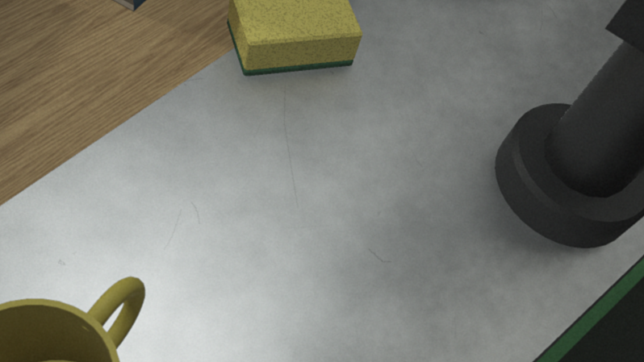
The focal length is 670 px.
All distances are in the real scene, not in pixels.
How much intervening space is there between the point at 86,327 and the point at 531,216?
29.9 cm

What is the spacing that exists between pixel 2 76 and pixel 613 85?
39.1cm

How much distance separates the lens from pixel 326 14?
497mm

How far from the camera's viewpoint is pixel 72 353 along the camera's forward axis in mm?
348

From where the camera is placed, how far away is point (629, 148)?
41.0 centimetres

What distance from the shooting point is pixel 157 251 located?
0.408 metres

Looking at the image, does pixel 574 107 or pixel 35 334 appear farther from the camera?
pixel 574 107

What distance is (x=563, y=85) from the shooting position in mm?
560

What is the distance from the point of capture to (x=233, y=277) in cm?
40.8

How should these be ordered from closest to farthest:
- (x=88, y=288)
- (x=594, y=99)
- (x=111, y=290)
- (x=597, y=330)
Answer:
(x=111, y=290), (x=88, y=288), (x=594, y=99), (x=597, y=330)

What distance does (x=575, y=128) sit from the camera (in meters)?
0.433

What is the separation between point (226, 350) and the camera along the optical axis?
0.383 metres

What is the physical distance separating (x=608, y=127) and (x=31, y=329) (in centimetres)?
34.0

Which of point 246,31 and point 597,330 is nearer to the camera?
point 246,31

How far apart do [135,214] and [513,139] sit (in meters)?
0.261

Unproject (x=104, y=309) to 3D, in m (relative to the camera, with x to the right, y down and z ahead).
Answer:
(-0.100, 0.059, 0.309)

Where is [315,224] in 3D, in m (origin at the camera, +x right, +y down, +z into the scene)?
(-0.004, 0.029, 0.440)
